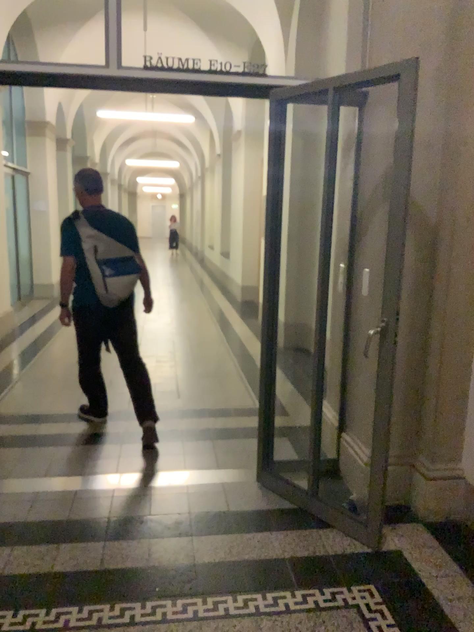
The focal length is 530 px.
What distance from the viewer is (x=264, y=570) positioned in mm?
2266

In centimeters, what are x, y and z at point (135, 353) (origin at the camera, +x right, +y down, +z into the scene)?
(-67, 29, 356)

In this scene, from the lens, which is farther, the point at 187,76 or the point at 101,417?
the point at 101,417

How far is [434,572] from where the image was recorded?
7.45ft

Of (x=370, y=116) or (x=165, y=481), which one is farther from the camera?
(x=165, y=481)

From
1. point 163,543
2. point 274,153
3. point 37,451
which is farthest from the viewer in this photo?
point 37,451

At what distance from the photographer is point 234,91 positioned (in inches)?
108

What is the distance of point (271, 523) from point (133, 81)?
7.61ft

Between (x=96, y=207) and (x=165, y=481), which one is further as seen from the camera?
(x=96, y=207)

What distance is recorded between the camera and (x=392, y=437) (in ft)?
9.14

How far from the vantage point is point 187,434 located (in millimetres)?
3668

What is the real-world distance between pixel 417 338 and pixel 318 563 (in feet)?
4.00

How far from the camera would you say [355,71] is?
7.47 ft

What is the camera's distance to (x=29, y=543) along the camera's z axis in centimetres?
240

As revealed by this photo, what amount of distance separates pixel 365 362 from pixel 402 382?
0.71ft

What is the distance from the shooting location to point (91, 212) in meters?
3.43

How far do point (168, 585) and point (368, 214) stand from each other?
6.54 feet

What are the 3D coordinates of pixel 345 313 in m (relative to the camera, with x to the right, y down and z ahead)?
(0.63, 0.03, 3.04)

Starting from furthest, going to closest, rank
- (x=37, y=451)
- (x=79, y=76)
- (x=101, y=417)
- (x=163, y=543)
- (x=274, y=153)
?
(x=101, y=417)
(x=37, y=451)
(x=274, y=153)
(x=79, y=76)
(x=163, y=543)

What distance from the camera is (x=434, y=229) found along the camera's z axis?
8.66 feet

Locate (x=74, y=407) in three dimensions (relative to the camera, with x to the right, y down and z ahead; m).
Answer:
(-1.26, 0.76, 4.12)

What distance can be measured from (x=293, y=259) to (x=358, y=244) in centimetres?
168

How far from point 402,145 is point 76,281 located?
7.08 ft
